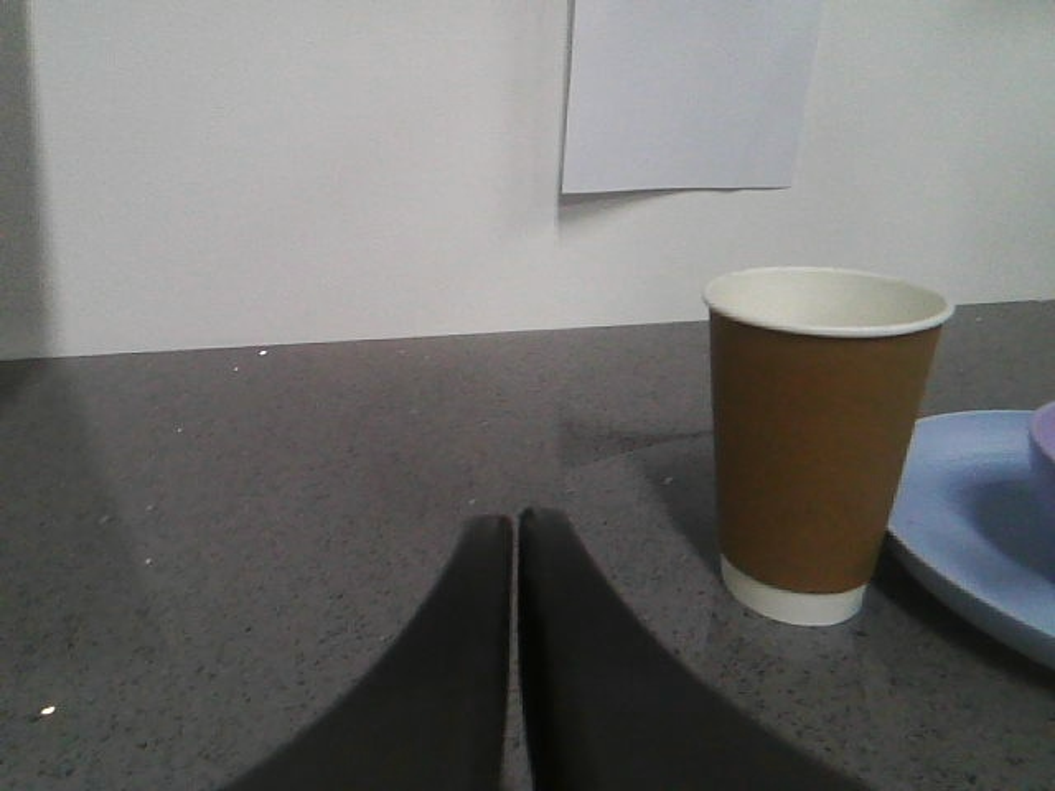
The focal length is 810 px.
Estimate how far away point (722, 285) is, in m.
0.33
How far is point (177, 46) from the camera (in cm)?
58.0
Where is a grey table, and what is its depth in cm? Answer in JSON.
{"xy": [249, 496], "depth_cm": 40.4}
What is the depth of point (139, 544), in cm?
36.6
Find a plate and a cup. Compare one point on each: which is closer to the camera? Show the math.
Plate: at (973, 528), depth ≈ 36.5 cm
Cup: at (820, 447), depth ≈ 28.9 cm
Compare the depths: 28.9 < 36.5
Answer: cup
